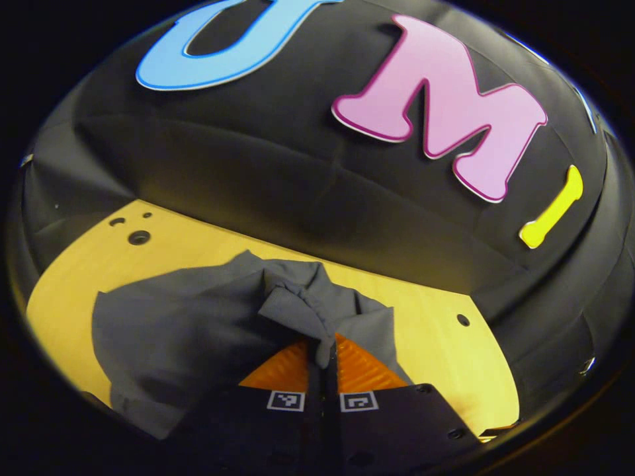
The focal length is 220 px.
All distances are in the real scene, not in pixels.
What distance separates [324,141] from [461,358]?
0.557 meters

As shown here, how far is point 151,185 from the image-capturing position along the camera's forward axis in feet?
1.152

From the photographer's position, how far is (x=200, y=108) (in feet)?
0.750

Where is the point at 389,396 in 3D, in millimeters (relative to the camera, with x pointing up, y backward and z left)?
(-73, -59, -29)

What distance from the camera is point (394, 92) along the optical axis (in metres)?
0.201

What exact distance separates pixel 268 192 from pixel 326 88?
21.2 centimetres

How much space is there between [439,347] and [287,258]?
1.325ft

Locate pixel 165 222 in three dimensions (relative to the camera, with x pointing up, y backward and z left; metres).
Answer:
(0.044, -0.410, 0.362)

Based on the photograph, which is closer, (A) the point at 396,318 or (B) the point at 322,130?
(B) the point at 322,130

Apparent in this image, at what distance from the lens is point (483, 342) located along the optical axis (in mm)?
370

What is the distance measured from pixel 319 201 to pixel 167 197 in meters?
0.337

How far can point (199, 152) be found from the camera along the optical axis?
0.950ft

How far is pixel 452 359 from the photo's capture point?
0.312 metres

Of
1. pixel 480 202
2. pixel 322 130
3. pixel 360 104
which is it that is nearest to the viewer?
pixel 360 104

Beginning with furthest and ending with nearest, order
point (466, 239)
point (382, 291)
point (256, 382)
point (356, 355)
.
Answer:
point (382, 291) → point (466, 239) → point (356, 355) → point (256, 382)

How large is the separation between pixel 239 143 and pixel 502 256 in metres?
0.654

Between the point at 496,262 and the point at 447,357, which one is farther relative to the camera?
the point at 496,262

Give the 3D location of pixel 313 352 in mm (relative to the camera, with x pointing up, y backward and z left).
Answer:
(-80, -114, 3)

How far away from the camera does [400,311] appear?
0.416 meters

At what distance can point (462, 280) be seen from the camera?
490 mm

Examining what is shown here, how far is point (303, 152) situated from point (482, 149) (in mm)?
284

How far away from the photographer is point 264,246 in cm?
45.9
